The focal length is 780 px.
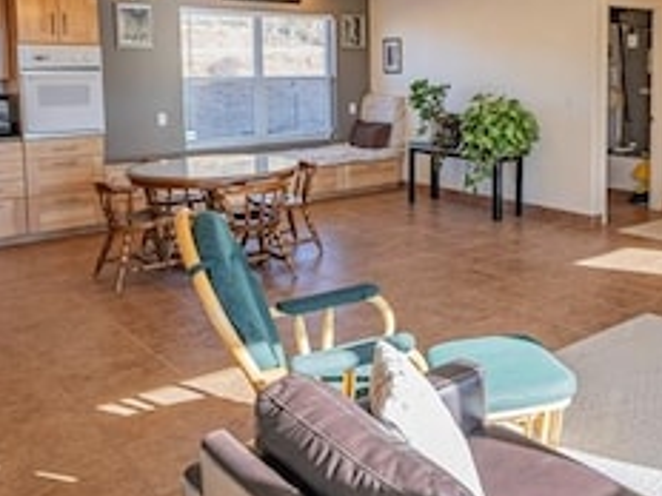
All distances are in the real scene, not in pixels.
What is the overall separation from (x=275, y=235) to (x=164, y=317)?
129cm

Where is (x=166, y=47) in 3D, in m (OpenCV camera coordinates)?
(-1.58, -2.07, 8.17)

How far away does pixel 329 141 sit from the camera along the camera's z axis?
942cm

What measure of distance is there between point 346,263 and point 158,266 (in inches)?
51.6

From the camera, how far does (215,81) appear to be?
8.55 meters

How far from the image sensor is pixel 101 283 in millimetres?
5839

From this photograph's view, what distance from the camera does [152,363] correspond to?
170 inches

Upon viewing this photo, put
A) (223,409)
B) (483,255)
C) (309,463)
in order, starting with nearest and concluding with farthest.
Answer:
(309,463) < (223,409) < (483,255)

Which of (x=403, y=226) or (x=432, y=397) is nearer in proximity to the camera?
(x=432, y=397)

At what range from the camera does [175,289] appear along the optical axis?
561 cm

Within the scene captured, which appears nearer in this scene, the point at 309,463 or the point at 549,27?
the point at 309,463

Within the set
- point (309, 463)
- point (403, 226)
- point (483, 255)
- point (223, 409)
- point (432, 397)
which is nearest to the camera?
point (309, 463)

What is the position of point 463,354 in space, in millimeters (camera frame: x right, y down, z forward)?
(501, 378, 2883)

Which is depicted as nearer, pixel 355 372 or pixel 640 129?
pixel 355 372

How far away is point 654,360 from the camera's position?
3.78 metres

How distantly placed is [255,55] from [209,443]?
737cm

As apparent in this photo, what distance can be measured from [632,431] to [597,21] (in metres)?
4.42

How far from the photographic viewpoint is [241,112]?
8.79 meters

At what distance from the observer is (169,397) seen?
12.7 feet

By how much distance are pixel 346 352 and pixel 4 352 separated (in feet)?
7.94

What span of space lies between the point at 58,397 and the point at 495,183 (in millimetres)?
4378

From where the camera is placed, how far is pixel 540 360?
109 inches

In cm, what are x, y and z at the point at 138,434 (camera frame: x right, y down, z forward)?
(-73, 72, 355)
